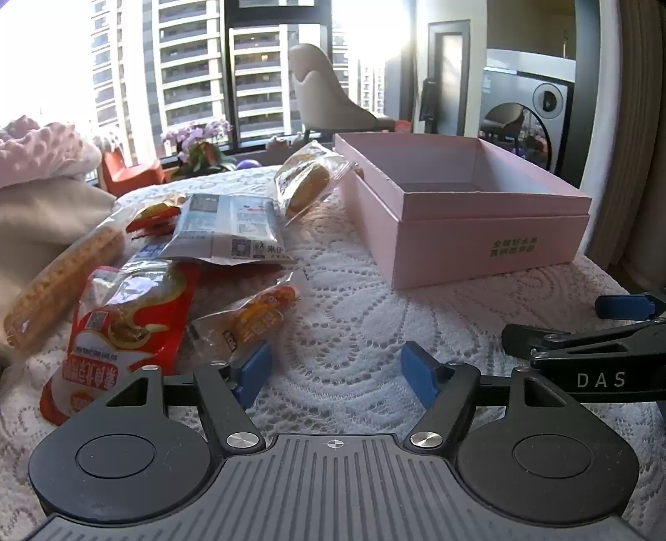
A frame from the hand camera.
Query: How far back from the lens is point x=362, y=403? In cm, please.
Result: The depth is 13.8 cm.
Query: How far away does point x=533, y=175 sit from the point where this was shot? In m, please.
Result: Maybe 0.271 m.
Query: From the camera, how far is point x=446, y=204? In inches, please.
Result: 6.9 in from the camera.
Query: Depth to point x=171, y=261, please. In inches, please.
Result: I'd estimate 7.4 in.
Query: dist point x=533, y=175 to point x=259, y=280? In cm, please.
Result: I'd say 29.2 cm.
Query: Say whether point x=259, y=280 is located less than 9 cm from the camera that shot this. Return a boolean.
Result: False
